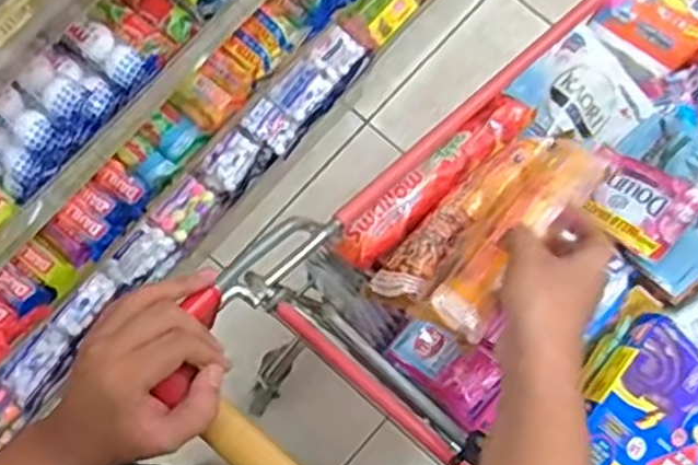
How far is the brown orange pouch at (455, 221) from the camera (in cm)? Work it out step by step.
Edges: (521, 139), (384, 303)
True size ≈ 17.0 cm
Size in the image = sqrt((521 - 384)^2 + (303 - 139)^2) = 214 px
Focal length ≈ 780 px
Depth = focal length * true size / size in the image = 780 * 17.0 / 214 = 62.0 cm
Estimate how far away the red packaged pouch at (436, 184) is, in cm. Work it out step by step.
Edges: (344, 260), (516, 100)
True size ≈ 19.1 cm
Size in the image = sqrt((516 - 344)^2 + (260 - 100)^2) = 235 px
Depth = focal length * true size / size in the image = 780 * 19.1 / 235 = 63.4 cm
